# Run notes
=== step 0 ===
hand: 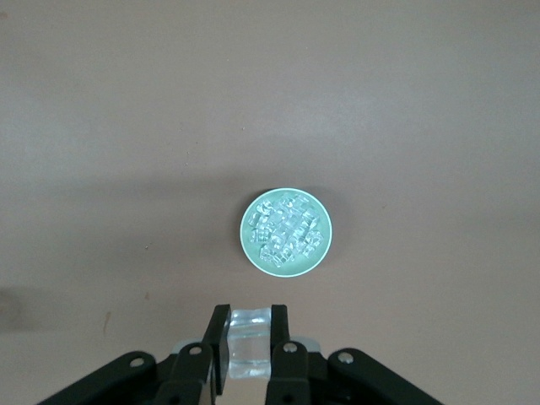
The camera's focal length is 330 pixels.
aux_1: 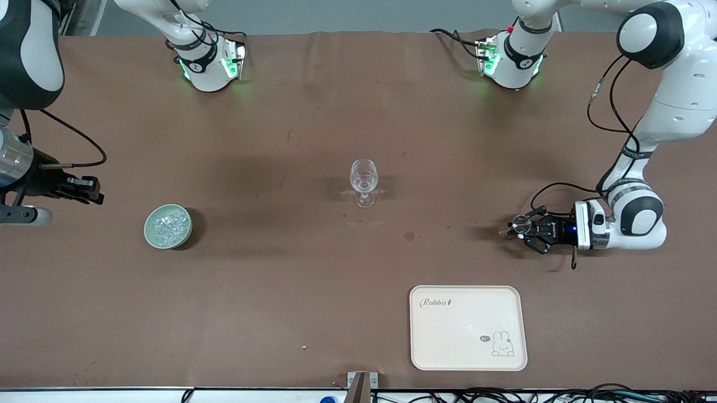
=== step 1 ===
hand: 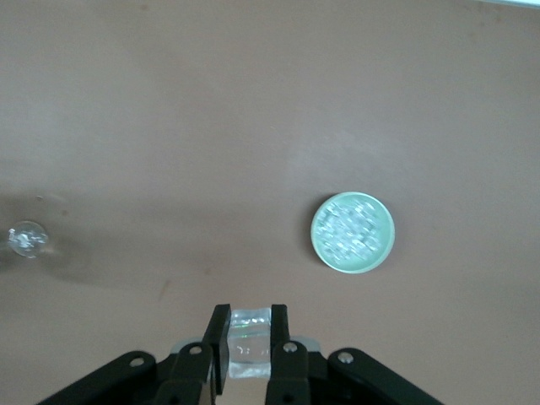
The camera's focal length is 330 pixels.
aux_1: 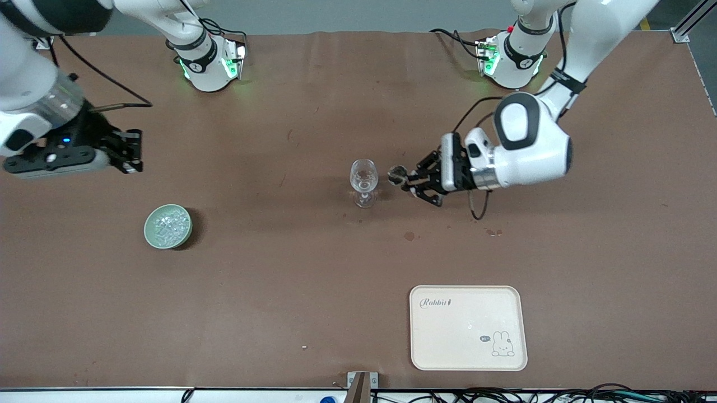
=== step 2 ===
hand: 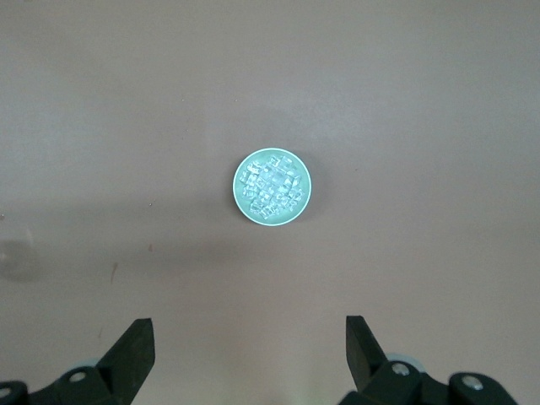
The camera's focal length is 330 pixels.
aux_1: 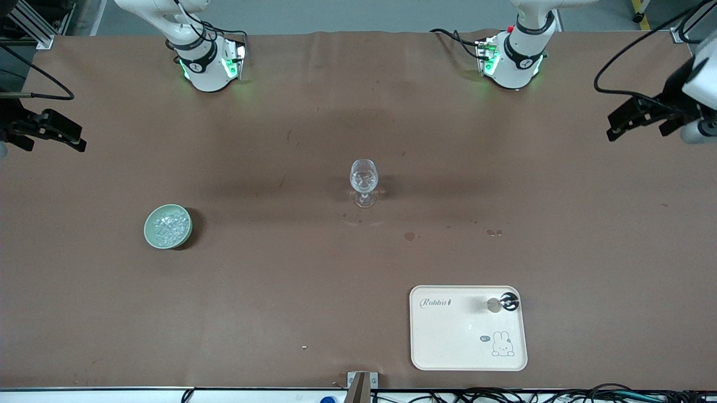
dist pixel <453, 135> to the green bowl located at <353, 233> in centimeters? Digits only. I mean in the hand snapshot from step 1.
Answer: 25.0
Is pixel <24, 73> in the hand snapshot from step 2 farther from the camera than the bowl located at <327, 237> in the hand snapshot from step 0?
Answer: Yes.
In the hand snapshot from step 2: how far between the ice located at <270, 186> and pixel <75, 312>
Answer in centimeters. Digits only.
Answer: 46.4
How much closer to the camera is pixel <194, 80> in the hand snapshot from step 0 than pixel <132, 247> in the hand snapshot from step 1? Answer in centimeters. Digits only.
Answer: 10.4
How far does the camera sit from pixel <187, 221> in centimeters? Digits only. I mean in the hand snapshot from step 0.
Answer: 52.9
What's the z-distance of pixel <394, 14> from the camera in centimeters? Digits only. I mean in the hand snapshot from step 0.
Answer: 47.5
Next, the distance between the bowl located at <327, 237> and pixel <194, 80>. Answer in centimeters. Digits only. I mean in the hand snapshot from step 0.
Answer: 31.0
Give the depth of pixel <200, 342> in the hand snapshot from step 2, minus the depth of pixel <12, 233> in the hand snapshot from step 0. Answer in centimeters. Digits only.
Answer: 12.7
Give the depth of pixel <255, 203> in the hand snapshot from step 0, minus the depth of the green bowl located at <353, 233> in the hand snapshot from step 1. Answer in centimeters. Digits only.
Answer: -8.4
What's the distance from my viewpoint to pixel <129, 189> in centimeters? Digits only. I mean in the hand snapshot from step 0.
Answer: 52.1
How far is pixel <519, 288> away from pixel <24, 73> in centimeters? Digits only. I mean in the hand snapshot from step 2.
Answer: 102.6
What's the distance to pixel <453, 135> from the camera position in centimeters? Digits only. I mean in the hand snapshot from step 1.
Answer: 57.3
